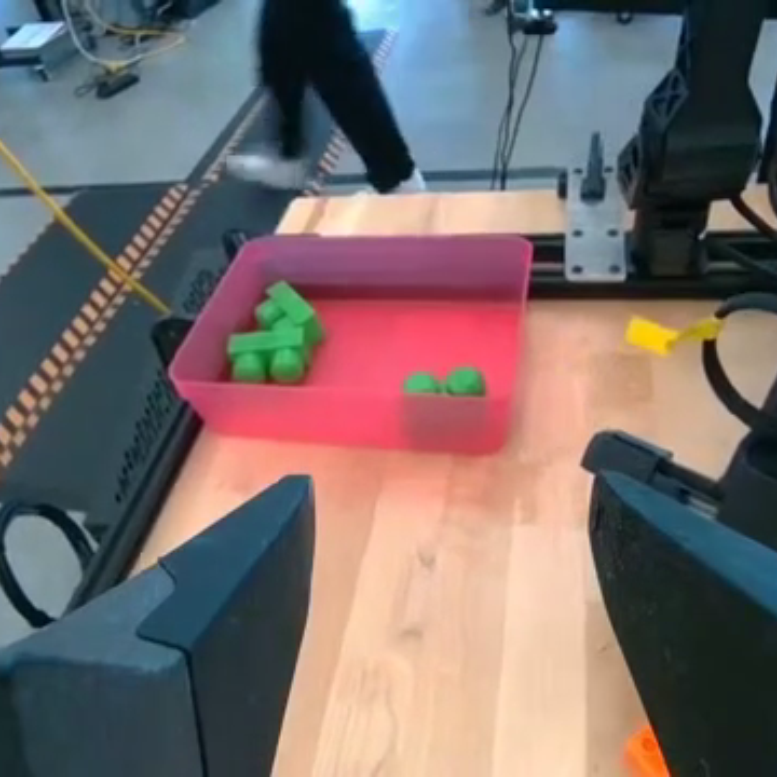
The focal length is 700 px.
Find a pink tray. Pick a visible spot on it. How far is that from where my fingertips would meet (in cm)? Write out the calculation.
Where the fingertips would meet: pixel (452, 517), depth ≈ 11.0 cm
Pink tray: pixel (417, 298), depth ≈ 62.1 cm
Forward = object depth - fingertip depth = 62.1 - 11.0 = 51.1 cm
Right of the fingertips ≈ 1.6 cm
Down from the fingertips ≈ -10.4 cm
Total distance = √(forward² + right² + down²) = √(51.1² + 1.6² + (-10.4)²) = 52.2 cm
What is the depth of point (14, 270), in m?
2.443
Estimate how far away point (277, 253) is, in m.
0.625
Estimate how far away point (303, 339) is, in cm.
57.3
